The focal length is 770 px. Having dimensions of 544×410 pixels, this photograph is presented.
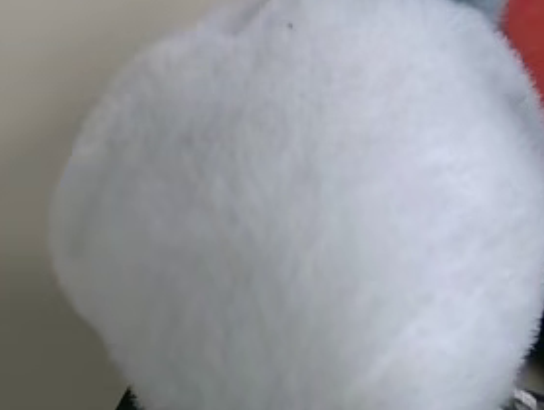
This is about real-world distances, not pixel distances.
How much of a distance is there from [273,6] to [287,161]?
1.7cm

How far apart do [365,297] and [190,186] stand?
1.6 cm

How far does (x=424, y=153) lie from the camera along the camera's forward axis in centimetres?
6.2

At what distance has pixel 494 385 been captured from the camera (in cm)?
6.3

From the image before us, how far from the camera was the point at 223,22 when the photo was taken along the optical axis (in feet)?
0.239

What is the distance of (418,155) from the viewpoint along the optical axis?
0.062m

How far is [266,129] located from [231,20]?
0.050 ft

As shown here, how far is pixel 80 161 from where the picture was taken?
0.070 metres

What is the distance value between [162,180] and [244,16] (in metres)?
0.019

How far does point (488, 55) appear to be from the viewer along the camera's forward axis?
0.235 feet

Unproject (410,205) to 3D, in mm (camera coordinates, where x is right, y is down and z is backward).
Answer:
(10, 0, -60)

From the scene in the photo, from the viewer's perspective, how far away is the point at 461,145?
0.211ft

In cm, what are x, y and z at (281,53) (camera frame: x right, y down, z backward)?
(0.1, -1.3, -6.7)

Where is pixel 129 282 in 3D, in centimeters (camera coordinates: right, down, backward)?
(-1.2, 0.6, -6.2)

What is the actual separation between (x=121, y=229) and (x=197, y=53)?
18 mm

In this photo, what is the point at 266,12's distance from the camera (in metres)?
0.070

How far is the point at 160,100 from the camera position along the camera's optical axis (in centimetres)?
6.7
